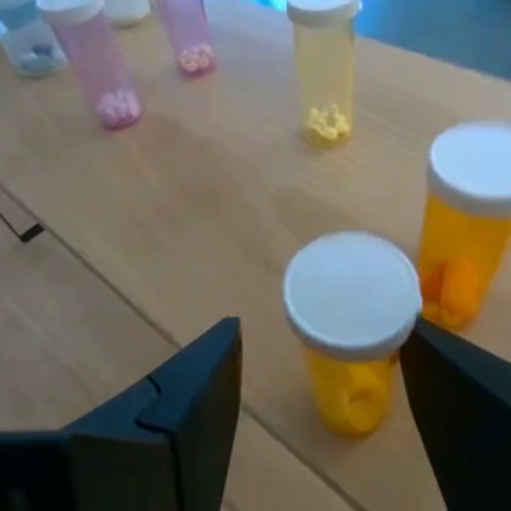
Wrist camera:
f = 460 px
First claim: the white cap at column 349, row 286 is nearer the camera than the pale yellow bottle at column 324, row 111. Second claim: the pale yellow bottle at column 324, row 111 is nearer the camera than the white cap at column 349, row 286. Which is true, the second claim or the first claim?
The first claim

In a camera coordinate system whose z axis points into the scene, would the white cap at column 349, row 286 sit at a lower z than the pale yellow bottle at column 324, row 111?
Yes

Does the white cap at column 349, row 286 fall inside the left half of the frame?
No

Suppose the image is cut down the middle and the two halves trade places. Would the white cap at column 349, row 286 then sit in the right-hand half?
No

